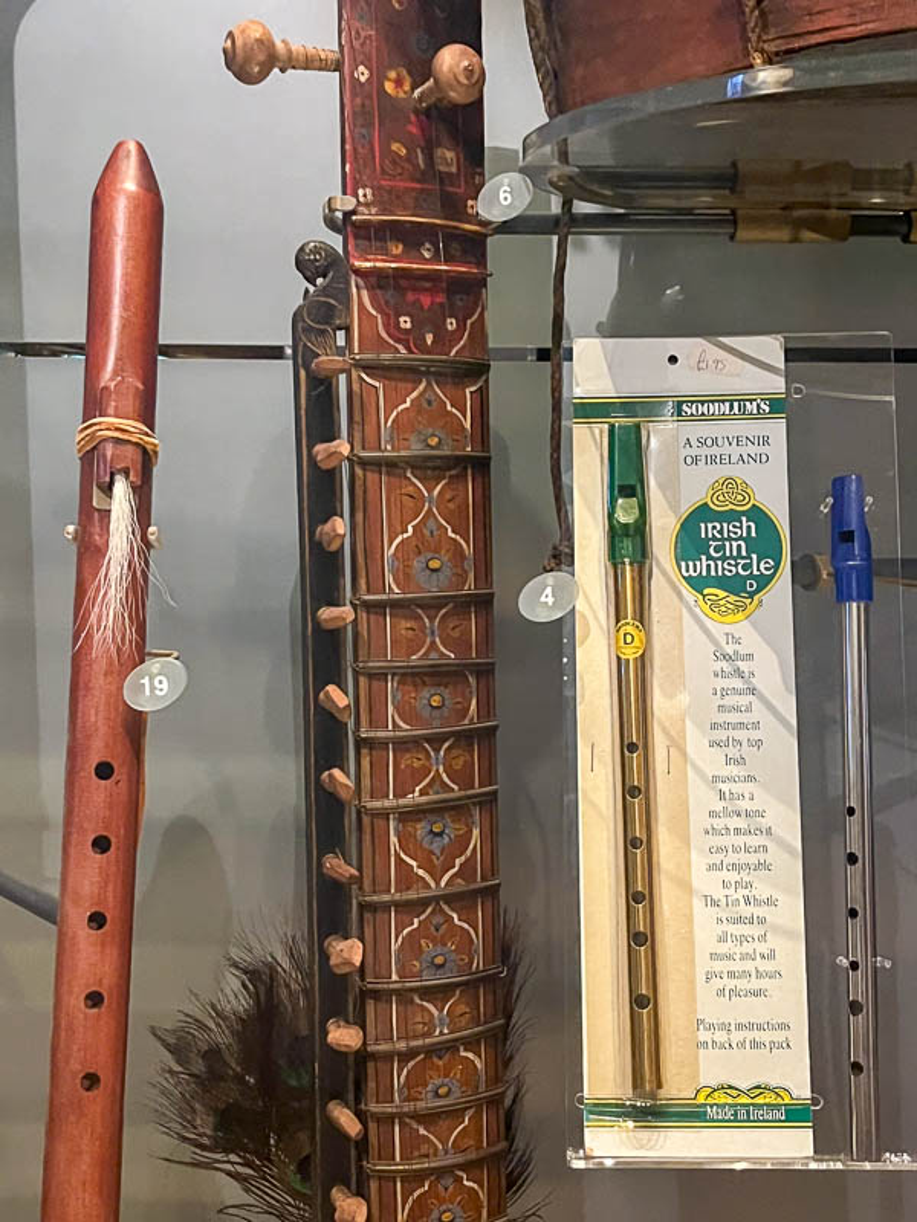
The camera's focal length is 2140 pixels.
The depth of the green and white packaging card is 1104 millimetres.
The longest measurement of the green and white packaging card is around 419 millimetres.
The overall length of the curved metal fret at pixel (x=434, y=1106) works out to 77 millimetres.
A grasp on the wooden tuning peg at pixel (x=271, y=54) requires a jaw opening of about 30 millimetres.
